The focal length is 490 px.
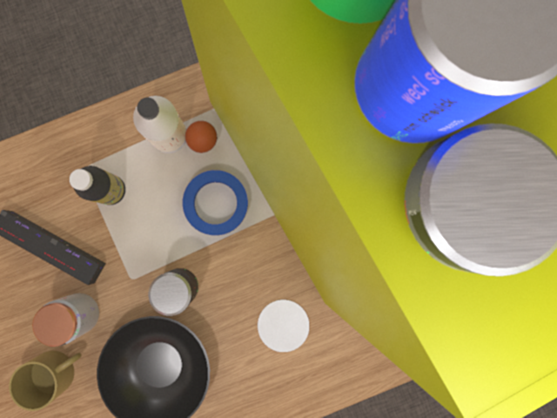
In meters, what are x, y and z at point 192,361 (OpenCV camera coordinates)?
(-0.149, 0.266, 0.841)

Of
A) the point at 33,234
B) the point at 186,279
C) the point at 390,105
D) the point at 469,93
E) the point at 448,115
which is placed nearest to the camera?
the point at 469,93

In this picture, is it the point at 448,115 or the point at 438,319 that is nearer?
the point at 448,115

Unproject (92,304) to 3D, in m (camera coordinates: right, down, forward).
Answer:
(-0.321, 0.165, 0.823)

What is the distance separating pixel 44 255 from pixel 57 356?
17.5 cm

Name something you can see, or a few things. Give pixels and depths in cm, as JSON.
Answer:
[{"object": "jar", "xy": [65, 320], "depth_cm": 72.7}, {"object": "bowl", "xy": [153, 370], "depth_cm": 84.4}, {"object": "bottle", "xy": [97, 185], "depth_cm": 73.1}]

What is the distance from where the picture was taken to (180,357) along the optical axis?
2.784ft

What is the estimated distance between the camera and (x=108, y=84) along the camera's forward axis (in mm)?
1731

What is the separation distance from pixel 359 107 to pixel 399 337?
170 millimetres

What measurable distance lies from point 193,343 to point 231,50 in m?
0.58

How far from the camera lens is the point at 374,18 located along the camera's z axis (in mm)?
310

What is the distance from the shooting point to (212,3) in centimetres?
34.8

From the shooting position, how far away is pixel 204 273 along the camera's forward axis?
0.86 m

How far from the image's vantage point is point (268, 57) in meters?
0.31

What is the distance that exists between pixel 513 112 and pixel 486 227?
0.290 ft

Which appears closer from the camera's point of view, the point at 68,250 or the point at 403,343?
the point at 403,343

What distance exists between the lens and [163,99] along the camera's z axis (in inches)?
28.99

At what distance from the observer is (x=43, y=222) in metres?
0.85
